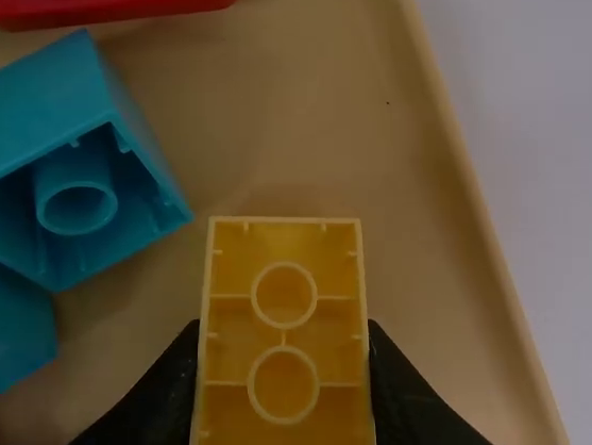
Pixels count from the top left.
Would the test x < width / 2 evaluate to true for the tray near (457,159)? no
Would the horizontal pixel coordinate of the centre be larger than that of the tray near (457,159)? no
